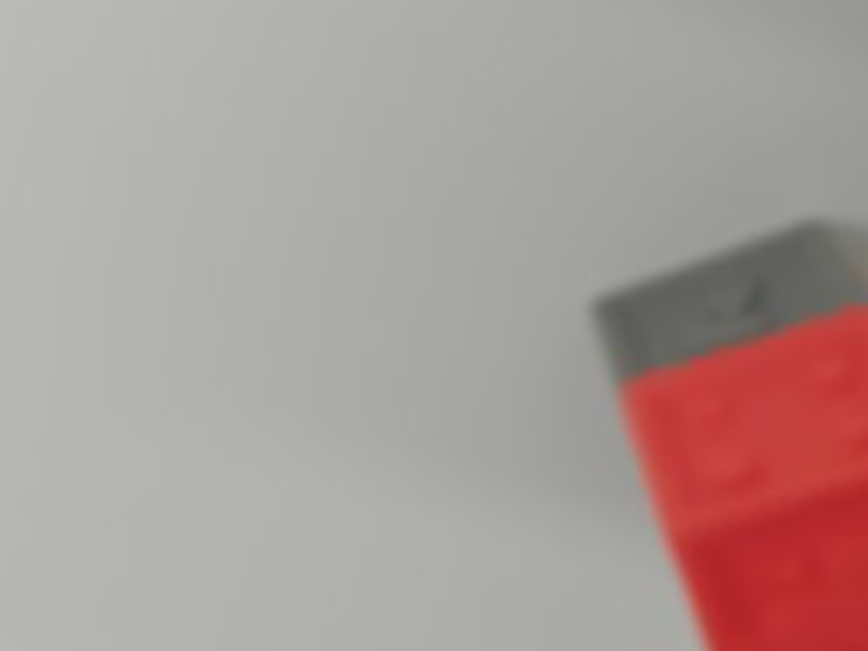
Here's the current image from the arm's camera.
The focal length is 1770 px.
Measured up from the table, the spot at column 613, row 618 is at 0.0 inches.
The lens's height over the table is 14.7 inches.
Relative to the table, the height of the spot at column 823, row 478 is 4.2 inches.
